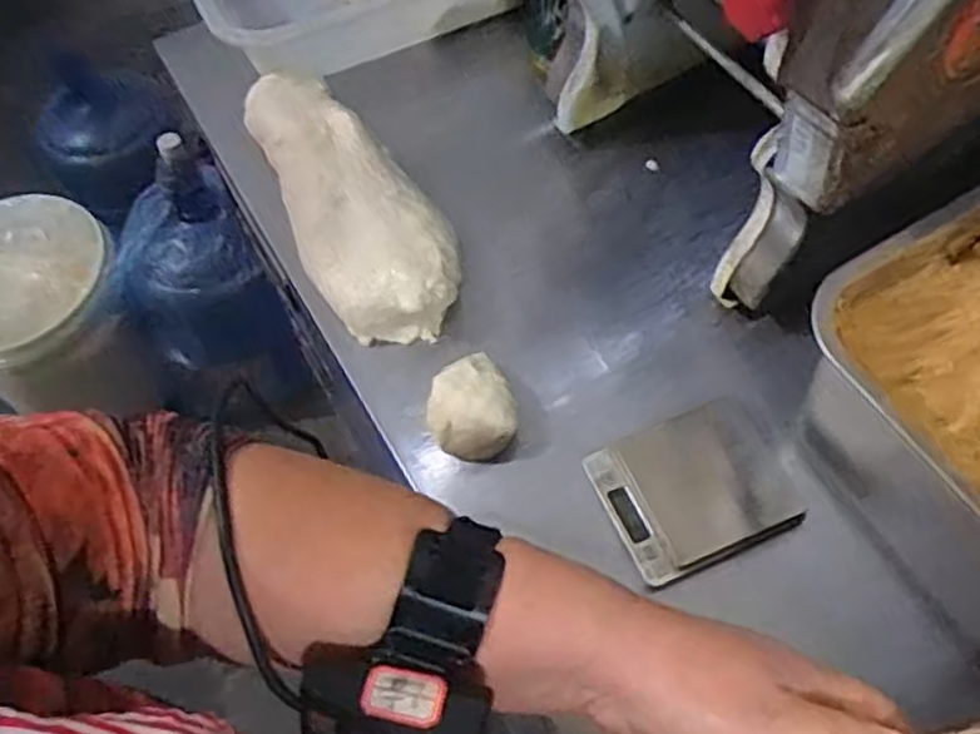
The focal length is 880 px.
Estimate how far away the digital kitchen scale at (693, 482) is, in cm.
61.7
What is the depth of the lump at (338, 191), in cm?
73.5
